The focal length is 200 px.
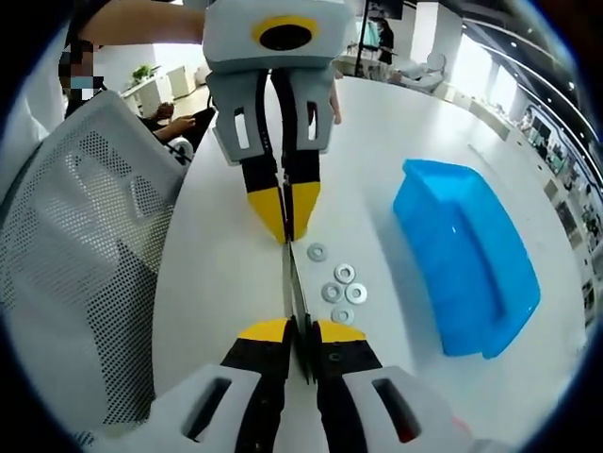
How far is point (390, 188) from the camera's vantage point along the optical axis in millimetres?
203

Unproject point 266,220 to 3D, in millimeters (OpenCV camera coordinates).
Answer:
(-25, -7, 136)

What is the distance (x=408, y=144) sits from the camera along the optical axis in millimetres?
270

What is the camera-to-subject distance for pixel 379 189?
201 millimetres

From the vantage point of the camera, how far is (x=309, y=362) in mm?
108

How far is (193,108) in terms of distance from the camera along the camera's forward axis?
7.280 feet

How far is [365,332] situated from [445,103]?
0.998 metres

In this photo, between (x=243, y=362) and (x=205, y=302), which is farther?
(x=205, y=302)

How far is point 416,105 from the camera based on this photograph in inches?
17.46

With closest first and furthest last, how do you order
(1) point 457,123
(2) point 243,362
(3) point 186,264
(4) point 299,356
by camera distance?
(2) point 243,362 < (4) point 299,356 < (3) point 186,264 < (1) point 457,123

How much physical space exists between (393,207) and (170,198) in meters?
0.250

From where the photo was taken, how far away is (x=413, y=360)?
10.5 centimetres

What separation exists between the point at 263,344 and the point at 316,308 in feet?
0.198

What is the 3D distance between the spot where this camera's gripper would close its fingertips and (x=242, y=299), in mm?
48

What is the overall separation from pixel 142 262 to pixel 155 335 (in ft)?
0.252

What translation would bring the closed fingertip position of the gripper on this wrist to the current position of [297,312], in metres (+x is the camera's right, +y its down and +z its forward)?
(-0.008, -0.006, 0.001)

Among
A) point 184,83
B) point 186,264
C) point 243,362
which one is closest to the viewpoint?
point 243,362

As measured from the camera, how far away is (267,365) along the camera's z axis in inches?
2.41

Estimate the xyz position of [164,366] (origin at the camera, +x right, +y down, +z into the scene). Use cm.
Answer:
(-10.0, 9.8, 9.2)

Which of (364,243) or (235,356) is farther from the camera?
(364,243)

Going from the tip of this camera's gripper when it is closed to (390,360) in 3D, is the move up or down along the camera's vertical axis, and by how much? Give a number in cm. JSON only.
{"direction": "down", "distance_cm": 2.8}

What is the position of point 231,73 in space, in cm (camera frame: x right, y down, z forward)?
(-4.3, -9.5, 8.6)

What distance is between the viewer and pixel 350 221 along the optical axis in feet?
0.570

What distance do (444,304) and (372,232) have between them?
88mm

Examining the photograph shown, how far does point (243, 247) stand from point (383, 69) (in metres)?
2.407

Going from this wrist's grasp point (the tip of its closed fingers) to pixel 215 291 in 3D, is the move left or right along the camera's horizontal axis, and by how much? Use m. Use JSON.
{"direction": "left", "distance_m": 0.068}

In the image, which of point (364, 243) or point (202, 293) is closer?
point (202, 293)
